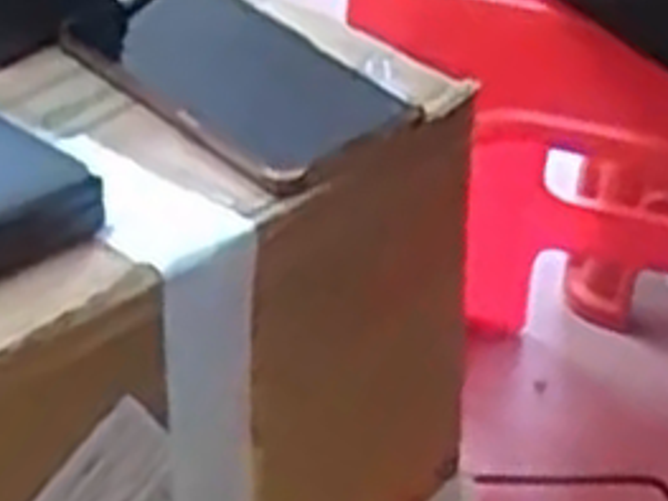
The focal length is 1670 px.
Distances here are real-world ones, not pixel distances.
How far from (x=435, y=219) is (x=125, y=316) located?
181 mm

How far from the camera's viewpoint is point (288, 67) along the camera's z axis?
72.8cm

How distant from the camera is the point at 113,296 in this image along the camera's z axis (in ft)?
1.921

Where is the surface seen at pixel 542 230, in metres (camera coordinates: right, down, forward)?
(0.156, -0.016, 1.258)

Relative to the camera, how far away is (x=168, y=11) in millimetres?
758

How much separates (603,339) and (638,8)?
0.598m

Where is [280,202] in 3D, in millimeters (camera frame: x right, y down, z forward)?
(-19, -18, 638)

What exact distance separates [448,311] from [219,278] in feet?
0.589

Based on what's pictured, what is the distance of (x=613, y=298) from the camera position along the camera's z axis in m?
1.308

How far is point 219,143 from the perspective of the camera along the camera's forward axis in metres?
0.670

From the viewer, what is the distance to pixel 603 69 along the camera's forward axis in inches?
31.11

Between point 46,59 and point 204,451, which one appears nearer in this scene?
point 204,451

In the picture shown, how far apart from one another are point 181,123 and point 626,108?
0.750 feet

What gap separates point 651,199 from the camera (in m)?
1.193

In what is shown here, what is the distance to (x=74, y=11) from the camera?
750mm

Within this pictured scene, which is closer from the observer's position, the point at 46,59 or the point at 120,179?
the point at 120,179

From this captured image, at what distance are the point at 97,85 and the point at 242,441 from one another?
158 millimetres

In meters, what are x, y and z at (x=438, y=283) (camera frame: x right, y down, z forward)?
(0.047, 0.015, 0.754)

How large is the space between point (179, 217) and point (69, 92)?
105 millimetres

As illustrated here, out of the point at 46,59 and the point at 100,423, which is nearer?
the point at 100,423

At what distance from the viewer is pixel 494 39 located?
82.8cm
